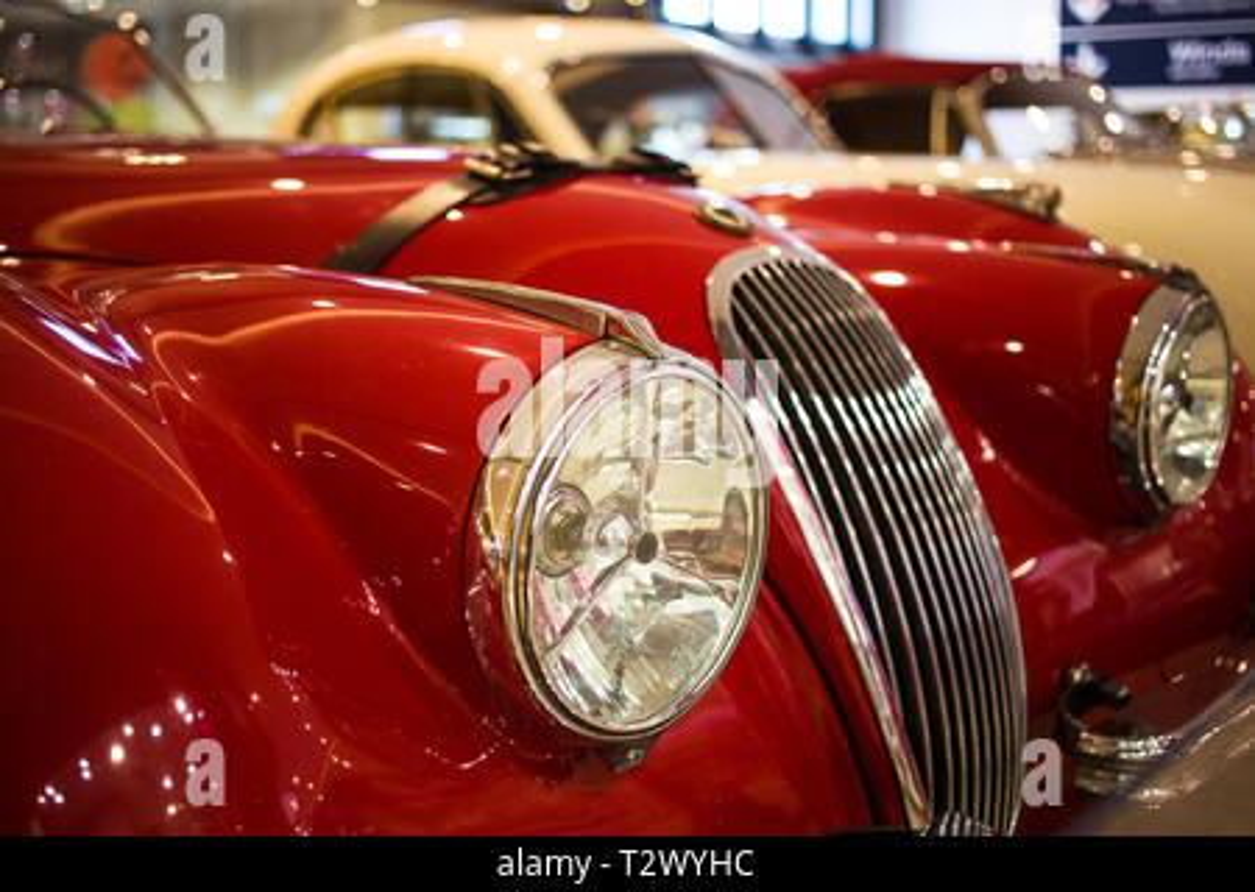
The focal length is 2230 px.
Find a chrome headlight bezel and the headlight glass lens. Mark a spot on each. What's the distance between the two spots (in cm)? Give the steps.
Chrome headlight bezel: at (522, 519), depth ~ 107.1 cm
Headlight glass lens: at (637, 547), depth ~ 112.8 cm
Gap across the image ~ 5.7 cm
Depth gap = 112.8 - 107.1 = 5.7 cm
Total distance = sqrt(gap across the image**2 + depth gap**2) = sqrt(5.7**2 + 5.7**2) = 8.1 cm
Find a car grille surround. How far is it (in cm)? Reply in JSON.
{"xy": [888, 517], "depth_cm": 139.2}
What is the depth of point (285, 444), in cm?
112.0
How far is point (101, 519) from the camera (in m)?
1.018
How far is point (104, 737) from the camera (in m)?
0.975
